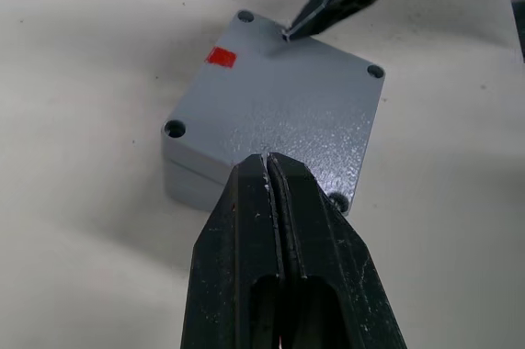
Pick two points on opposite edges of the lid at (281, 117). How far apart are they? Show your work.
Real size: about 6.9 cm
Endpoints: (193, 80), (363, 151)
Size in the image = sqrt((363 - 193)^2 + (151 - 80)^2) = 184 px
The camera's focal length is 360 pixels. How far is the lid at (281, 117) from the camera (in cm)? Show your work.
Depth = focal length * real size / size in the image = 360 * 6.9 / 184 = 13.5 cm
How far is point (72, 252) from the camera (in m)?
0.15
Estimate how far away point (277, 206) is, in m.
0.07
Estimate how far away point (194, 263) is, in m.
0.06
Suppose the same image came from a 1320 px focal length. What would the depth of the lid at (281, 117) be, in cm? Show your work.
Depth = focal length * real size / size in the image = 1320 * 6.9 / 184 = 49.5 cm
